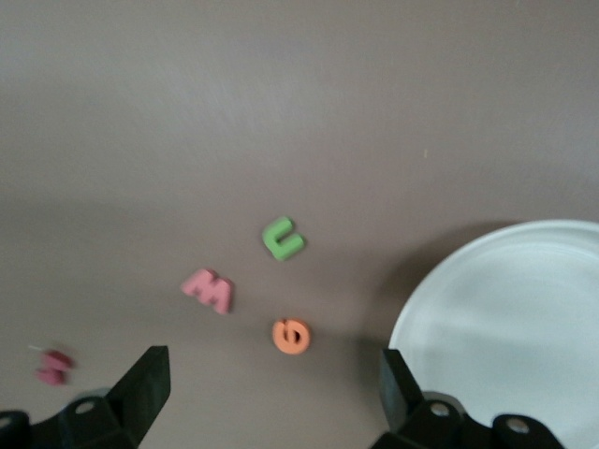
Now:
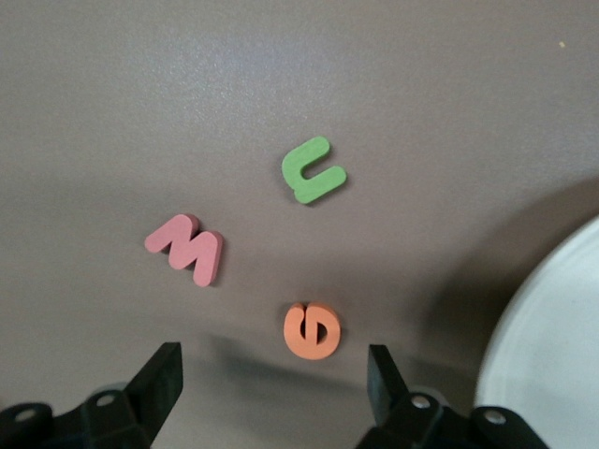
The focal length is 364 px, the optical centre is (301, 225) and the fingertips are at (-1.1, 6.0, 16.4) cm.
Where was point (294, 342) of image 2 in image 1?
[281, 344]
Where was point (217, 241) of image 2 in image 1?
[227, 284]
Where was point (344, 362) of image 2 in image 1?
[314, 354]
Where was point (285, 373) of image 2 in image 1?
[276, 365]
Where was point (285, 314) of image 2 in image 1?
[273, 326]
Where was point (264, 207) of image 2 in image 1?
[255, 261]
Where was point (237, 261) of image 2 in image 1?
[241, 296]
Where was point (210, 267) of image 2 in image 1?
[224, 301]
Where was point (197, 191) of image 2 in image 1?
[212, 253]
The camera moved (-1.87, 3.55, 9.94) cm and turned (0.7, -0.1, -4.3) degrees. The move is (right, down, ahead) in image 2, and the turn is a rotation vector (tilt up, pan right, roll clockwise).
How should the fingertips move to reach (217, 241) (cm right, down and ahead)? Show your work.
Same point in image 1: (227, 284)
Lens distortion: small
Corrected for the turn = (227, 284) rotated by (-0.7, 0.1, 4.3) degrees = (223, 283)
Parallax in y = 283 - 241 = 42 px
Pixels from centre = 283 - 225 = 58 px
Depth = (focal length · move down - pixels from centre · move ahead) / parallax = (364 · 3.55 - 58 · 9.94) / 42 = (1292.2 - 576.52) / 42 = 715.68 / 42 = 17.0 cm
Right of the camera = (x - centre x) · depth / focal length = (217 - 301) · 17.0 / 364 = -3.9 cm
Down from the camera = (y - centre y) · depth / focal length = (241 - 225) · 17.0 / 364 = 0.7 cm
Offset = (right, down, depth) - fingertips = (-3.9, 0.7, 17.0) - (-1.1, 6.0, 16.4) = (-2.8, -5.3, 0.6) cm
If I closed now, would that point be between the fingertips? no
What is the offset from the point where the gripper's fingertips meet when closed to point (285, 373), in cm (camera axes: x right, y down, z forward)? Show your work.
Same point in image 1: (276, 365)
Lens distortion: small, but the point shifts too little to triangulate reliably
Depth by eye ≈ 17.4 cm
Right of the camera = (x - centre x) · depth / focal length = (285 - 301) · 17.4 / 364 = -0.8 cm
Down from the camera = (y - centre y) · depth / focal length = (373 - 225) · 17.4 / 364 = 7.1 cm
Offset = (right, down, depth) - fingertips = (-0.8, 7.1, 17.4) - (-1.1, 6.0, 16.4) = (0.3, 1.1, 1.0) cm
If I closed now, would that point be between the fingertips? maybe
